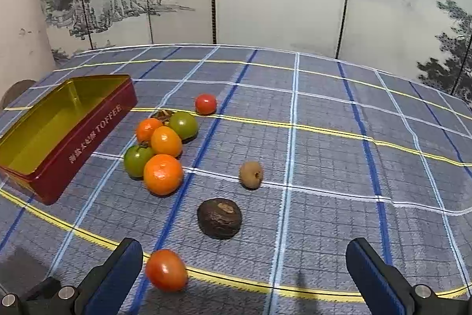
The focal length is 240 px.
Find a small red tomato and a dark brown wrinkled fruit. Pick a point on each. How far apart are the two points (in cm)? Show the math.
Small red tomato: pixel (165, 270), depth ≈ 15.8 cm
Dark brown wrinkled fruit: pixel (218, 215), depth ≈ 19.1 cm
Difference across the image ≈ 5.1 cm
Depth difference = 19.1 − 15.8 = 3.3 cm
Straight-line distance = √(difference across the image² + depth difference²) = √(5.1² + 3.3²) = 6.1 cm
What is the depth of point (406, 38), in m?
0.629
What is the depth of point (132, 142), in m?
0.300
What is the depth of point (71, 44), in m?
1.201
